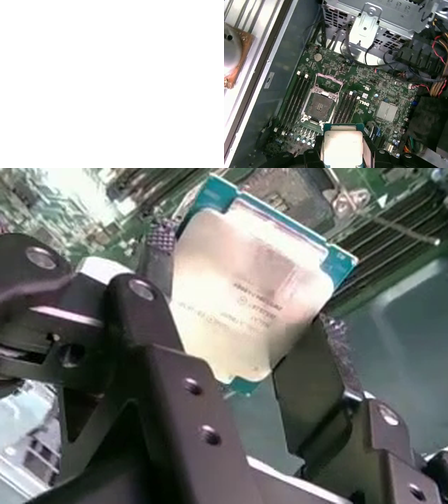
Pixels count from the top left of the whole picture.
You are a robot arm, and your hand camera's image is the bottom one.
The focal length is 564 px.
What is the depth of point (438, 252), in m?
0.347
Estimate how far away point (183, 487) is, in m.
0.069
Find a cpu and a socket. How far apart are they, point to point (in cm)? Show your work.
Cpu: at (252, 297), depth ≈ 14.5 cm
Socket: at (301, 183), depth ≈ 32.4 cm
Difference across the image ≈ 9.4 cm
Depth difference = 32.4 - 14.5 = 17.9 cm
Distance = sqrt(difference across the image^2 + depth difference^2) = sqrt(9.4^2 + 17.9^2) = 20.2 cm
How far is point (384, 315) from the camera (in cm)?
35.0
